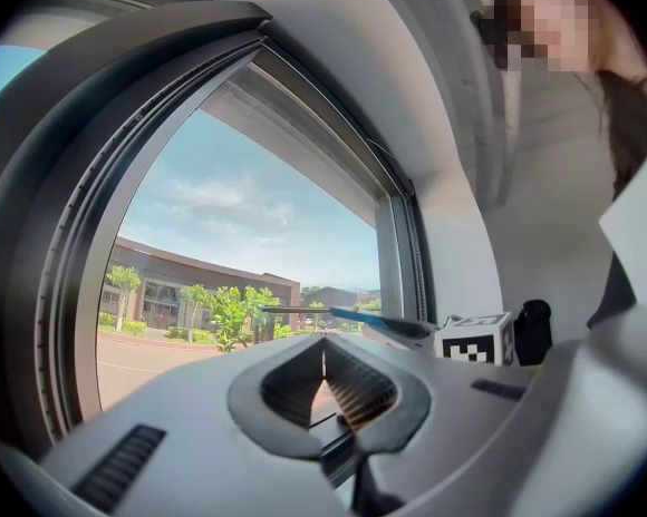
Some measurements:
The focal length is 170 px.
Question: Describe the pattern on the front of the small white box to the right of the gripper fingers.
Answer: Black and white squares

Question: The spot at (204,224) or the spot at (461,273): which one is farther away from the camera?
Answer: the spot at (461,273)

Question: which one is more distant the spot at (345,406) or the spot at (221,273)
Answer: the spot at (221,273)

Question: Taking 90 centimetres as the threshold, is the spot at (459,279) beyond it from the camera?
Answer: no

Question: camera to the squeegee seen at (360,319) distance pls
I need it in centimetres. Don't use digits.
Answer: twenty-seven centimetres

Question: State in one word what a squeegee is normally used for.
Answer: Cleaning

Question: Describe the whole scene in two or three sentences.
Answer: A gripper with dark ribbed fingers is in front of a dark-framed window, with a blue tool near its fingertips. Outside are a low building, green trees and a blue sky with some clouds. A person with a blurred face is partly visible at the upper right.

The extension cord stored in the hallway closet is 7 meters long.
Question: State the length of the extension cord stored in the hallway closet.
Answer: 7 meters

